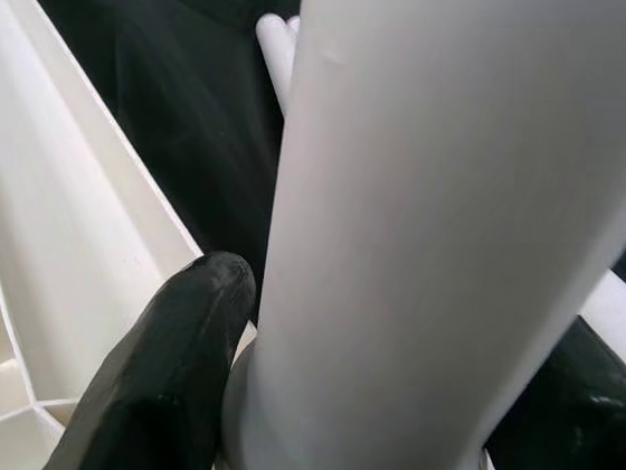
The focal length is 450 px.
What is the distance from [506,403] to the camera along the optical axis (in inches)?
2.49

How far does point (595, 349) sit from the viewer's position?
64 mm

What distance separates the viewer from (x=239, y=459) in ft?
0.226

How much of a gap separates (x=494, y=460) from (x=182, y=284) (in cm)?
5.3

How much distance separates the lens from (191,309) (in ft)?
0.218

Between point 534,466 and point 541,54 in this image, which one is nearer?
point 541,54

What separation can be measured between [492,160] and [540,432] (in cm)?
4.0

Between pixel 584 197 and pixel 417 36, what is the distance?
0.082ft

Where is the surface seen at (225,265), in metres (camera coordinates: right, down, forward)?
(-0.015, 0.005, 0.079)

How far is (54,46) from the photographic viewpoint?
0.217 metres

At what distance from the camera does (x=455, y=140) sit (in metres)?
0.047

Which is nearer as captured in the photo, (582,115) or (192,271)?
(582,115)

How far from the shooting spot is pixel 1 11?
9.41 inches

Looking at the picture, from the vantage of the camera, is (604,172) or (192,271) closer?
(604,172)

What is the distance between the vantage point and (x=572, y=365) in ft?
0.204

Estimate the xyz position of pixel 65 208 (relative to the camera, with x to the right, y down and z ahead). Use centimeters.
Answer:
(-9.7, -1.0, 17.4)

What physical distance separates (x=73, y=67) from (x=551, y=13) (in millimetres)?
223

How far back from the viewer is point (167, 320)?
6.4 centimetres

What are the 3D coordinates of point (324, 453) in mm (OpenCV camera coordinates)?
(2, 29, 62)

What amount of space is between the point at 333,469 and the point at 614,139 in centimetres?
5.2
